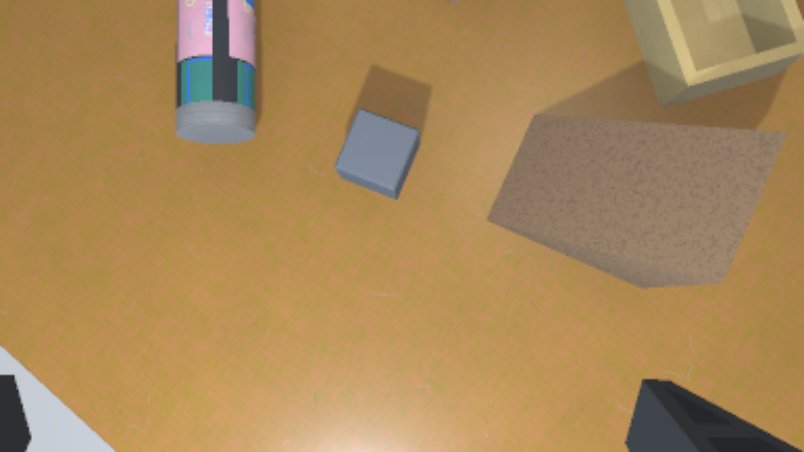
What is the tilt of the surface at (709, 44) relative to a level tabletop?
0 degrees
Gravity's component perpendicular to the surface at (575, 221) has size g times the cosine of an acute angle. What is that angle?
48 degrees
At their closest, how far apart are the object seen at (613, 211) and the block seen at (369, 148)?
2 inches
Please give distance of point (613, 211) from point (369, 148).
6 inches
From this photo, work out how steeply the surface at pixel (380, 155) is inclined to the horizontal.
0 degrees
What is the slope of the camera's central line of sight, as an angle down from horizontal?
83 degrees
